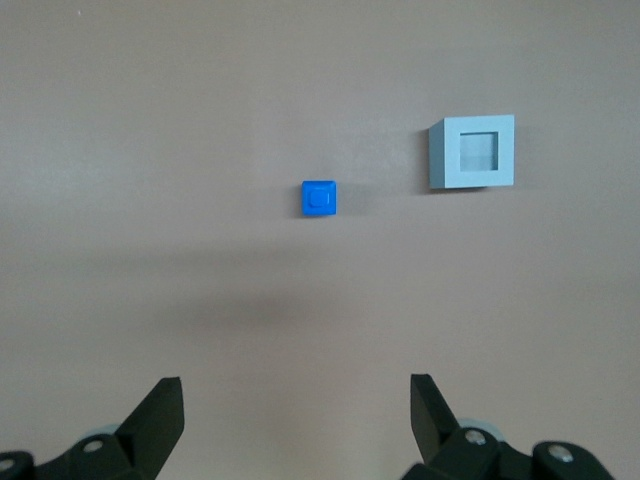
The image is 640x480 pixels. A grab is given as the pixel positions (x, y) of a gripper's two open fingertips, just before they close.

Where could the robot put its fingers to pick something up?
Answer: [[295, 197], [342, 197]]

